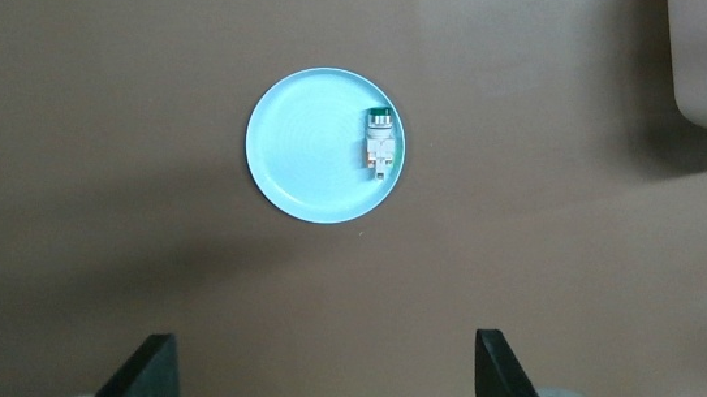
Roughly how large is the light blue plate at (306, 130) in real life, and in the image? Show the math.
Real span ≈ 18.5 cm
Opposite edges: (246, 145), (404, 145)
Apparent span = 404 - 246 = 158 px
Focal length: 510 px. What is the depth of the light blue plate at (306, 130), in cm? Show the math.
Distance from the camera = focal length * real span / apparent span = 510 * 18.5 / 158 = 59.7 cm
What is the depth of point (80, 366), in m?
0.66
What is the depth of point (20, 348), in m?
0.66
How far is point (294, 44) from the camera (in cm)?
57.8
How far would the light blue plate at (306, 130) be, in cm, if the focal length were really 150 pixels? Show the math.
Distance from the camera = focal length * real span / apparent span = 150 * 18.5 / 158 = 17.6 cm
